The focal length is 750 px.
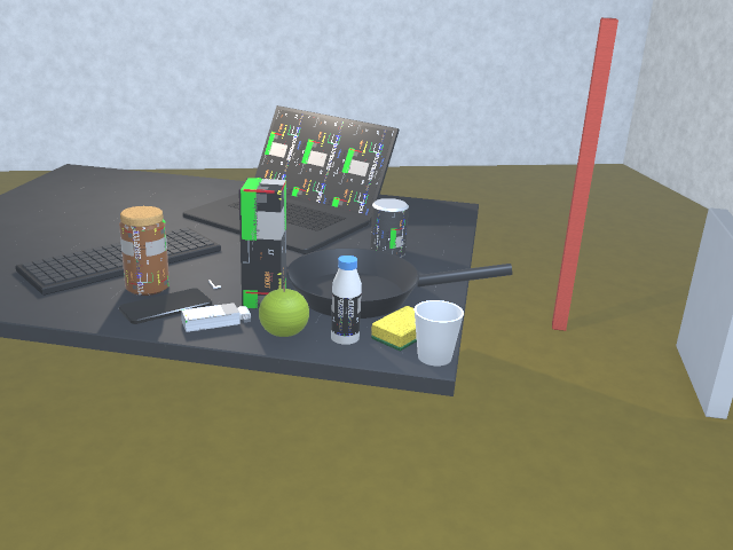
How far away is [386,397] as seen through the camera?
91.59 inches

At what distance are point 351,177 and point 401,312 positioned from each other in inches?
23.35

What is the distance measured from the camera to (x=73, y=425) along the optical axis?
2127mm

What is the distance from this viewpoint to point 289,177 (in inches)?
72.51

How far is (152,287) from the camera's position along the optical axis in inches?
52.13

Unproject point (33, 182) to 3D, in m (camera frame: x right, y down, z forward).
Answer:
(-0.838, -0.232, 1.898)

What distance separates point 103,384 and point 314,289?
1.231m

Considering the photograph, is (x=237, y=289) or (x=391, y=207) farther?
(x=391, y=207)

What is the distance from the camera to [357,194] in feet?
5.711

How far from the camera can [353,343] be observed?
1.204 metres

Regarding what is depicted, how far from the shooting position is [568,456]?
2.085m

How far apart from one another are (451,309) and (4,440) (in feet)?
4.863

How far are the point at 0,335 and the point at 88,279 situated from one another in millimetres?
185

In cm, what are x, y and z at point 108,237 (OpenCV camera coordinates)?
(-54.2, -7.8, 157.8)

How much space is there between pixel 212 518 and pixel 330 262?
770 millimetres

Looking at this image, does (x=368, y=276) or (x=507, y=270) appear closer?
(x=507, y=270)

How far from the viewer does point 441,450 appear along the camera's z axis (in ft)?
6.847

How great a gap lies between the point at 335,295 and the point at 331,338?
0.082 metres

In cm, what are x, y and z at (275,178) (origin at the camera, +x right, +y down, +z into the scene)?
(-22.6, -24.1, 186.1)

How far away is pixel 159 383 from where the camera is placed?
2.346m
